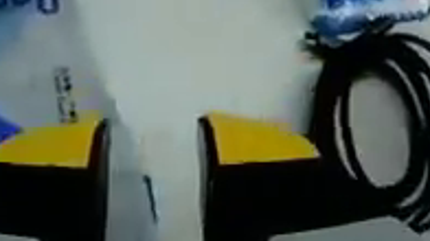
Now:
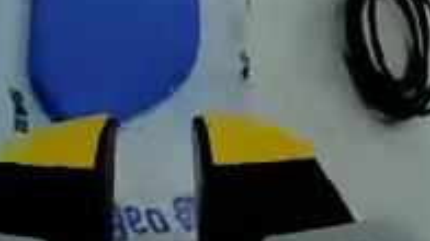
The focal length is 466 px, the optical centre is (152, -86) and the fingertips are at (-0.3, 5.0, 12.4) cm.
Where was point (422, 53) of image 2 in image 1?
[426, 136]
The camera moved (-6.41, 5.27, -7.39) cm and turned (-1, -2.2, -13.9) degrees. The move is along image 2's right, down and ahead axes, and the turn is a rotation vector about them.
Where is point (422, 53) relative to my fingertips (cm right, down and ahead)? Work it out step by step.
Match in image 1: (426, 136)
Lens distortion: too large to triangulate
Estimated depth ≈ 28.1 cm
Right of the camera ≈ 19.2 cm
Down from the camera ≈ 10.0 cm
From the fingertips = (right, down, depth) - fingertips = (19.2, 10.0, 28.1) - (-0.3, 5.0, 12.4) = (19.5, 5.0, 15.7) cm
Between the fingers? no
